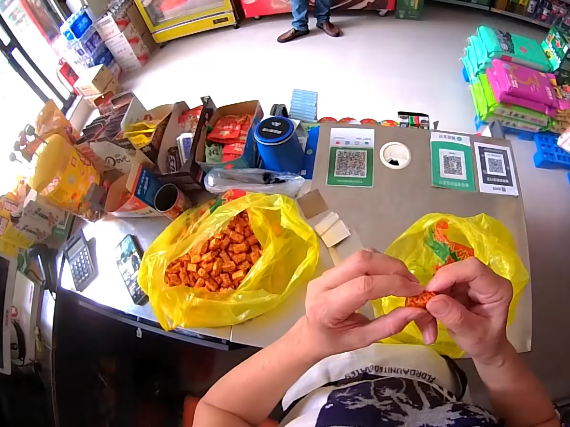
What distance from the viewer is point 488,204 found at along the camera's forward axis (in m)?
0.507

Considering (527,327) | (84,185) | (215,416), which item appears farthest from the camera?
(84,185)

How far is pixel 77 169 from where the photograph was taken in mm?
558

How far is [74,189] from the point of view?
21.95 inches

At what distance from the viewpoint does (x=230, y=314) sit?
0.462 meters

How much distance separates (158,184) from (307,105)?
38.7 cm

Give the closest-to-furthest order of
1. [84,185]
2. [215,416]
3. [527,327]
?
[215,416] → [527,327] → [84,185]

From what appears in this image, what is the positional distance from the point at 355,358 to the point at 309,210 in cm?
30.9

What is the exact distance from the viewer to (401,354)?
357 mm

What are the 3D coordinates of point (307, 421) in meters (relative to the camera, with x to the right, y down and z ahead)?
(0.010, 0.181, 0.214)

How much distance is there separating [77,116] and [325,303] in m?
2.314

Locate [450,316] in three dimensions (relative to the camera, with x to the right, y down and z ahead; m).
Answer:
(0.115, 0.076, 0.180)

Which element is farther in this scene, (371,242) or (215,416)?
(371,242)

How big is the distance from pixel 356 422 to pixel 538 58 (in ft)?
6.437

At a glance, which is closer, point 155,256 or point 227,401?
point 227,401

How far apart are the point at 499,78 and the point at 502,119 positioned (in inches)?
9.48

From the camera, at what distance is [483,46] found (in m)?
1.262

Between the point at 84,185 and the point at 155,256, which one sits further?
the point at 84,185

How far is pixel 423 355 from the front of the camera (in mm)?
355

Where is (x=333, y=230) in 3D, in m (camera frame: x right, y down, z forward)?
(0.089, 0.030, 0.539)

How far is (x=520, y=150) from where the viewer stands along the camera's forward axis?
54.40 inches

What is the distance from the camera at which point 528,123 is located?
1.234 m

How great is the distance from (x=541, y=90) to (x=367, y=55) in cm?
115.6
